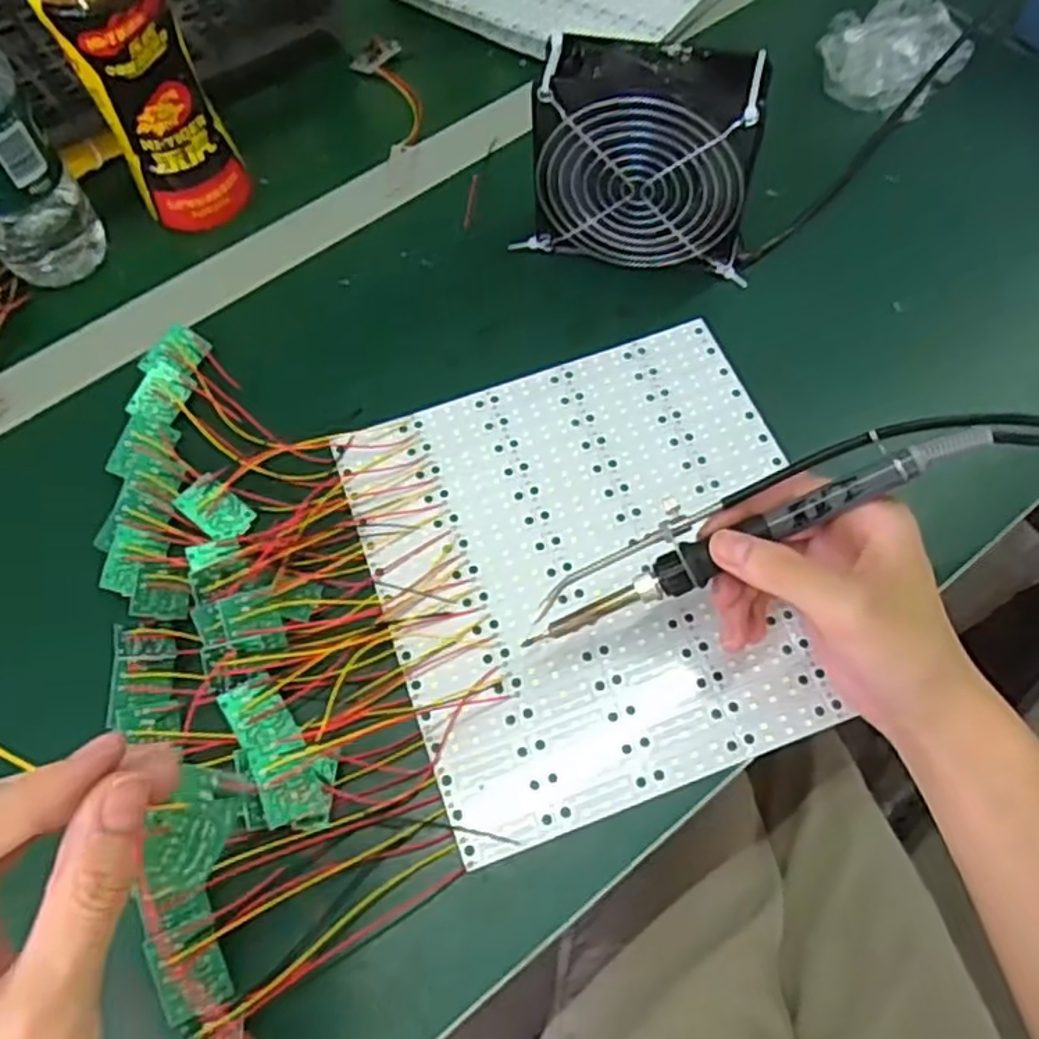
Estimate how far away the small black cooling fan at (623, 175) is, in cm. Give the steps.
Opposite edges: (532, 101), (763, 136)
True span ≈ 13.2 cm
Apparent span = sqrt((763 - 532)^2 + (136 - 101)^2) = 234 px
Focal length ≈ 850 px
Distance from the camera = focal length * true span / apparent span = 850 * 13.2 / 234 = 47.9 cm
